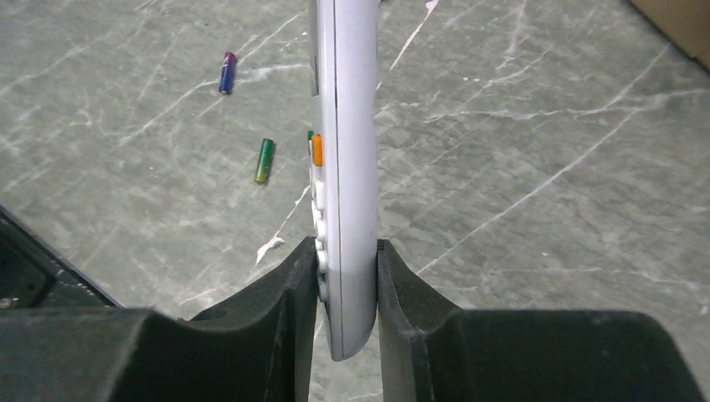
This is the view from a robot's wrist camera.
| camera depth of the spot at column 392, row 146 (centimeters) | 34.7 |
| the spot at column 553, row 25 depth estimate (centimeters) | 35.8 |
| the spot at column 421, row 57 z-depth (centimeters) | 36.4 |
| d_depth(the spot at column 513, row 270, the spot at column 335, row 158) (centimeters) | 20.6 |
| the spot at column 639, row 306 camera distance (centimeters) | 29.9 |
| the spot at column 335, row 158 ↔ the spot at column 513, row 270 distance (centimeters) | 26.0 |
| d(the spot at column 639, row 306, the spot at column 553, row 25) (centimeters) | 27.1 |
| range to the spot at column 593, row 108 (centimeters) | 33.7 |
